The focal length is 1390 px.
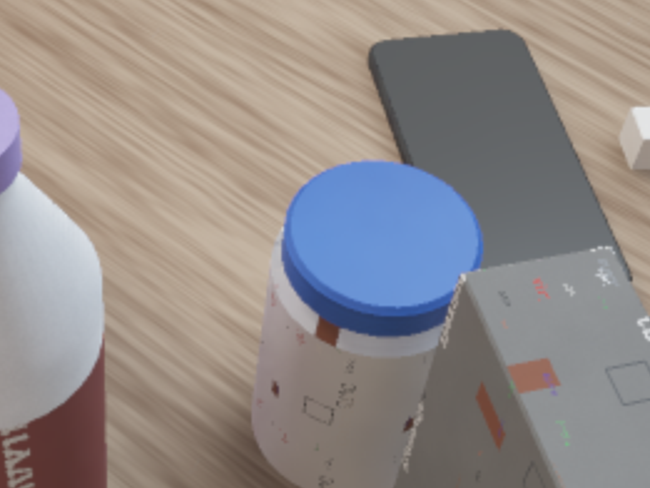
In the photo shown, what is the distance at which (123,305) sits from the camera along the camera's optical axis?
547mm

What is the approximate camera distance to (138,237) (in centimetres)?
56.9

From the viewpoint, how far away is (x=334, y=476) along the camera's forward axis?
48.7 centimetres

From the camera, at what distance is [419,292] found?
42.0 centimetres

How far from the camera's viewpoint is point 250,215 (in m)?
0.583

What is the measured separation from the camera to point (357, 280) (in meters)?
0.420

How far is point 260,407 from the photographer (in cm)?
49.2

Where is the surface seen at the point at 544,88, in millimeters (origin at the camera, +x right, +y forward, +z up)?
(99, 638, 70)

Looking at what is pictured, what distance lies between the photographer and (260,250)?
0.572 m

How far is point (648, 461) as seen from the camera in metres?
0.305
